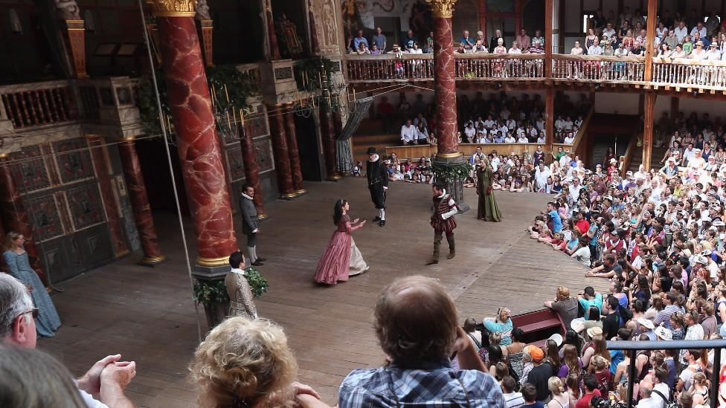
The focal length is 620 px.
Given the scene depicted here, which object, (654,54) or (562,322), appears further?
(654,54)

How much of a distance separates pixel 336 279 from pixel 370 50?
1056cm

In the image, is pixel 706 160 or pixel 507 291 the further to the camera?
pixel 706 160

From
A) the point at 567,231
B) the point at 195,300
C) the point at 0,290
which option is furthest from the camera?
the point at 567,231

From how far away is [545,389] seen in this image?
19.2 ft

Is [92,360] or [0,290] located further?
[92,360]

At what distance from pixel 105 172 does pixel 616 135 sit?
1525cm

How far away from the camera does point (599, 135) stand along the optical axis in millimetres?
19859

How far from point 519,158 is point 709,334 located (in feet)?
37.9

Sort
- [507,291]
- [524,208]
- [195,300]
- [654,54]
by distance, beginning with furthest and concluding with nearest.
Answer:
[654,54], [524,208], [507,291], [195,300]

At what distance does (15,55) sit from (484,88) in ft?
39.9

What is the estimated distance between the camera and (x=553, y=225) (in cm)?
1120

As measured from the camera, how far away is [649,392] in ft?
17.2

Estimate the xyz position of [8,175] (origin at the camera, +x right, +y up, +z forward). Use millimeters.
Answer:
(-5283, 432, 9312)

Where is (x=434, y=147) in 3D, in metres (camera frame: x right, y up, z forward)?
(2.14, 1.70, 18.83)

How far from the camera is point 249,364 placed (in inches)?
80.7

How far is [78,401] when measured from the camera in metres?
1.09

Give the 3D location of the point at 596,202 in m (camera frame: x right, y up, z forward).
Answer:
(4.38, 0.03, 11.73)

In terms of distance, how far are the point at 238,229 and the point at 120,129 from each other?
3.24 m

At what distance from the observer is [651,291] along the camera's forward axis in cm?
813

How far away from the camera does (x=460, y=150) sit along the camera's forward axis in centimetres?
1886

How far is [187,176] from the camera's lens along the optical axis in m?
7.05

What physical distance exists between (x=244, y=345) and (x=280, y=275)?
26.3 feet
